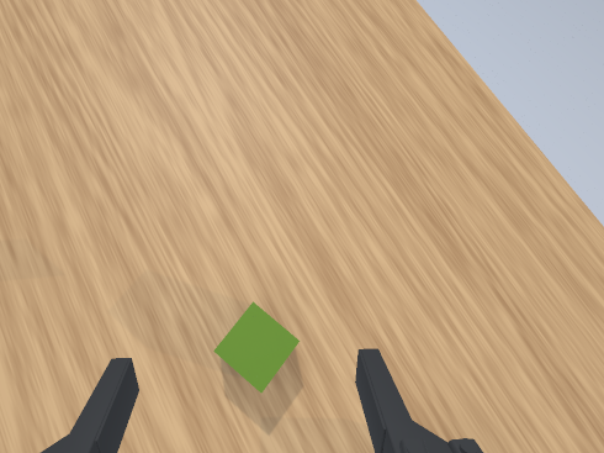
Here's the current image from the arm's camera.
My fingers reach pixel x=271, y=452 once I move 1.1 cm right, 9.0 cm down and 2.6 cm forward.
Right now, the cube at pixel x=257, y=347 is 4.8 cm from the gripper tips.
The end effector points straight at pixel x=522, y=162 after shifting 19.5 cm right and 3.8 cm up.
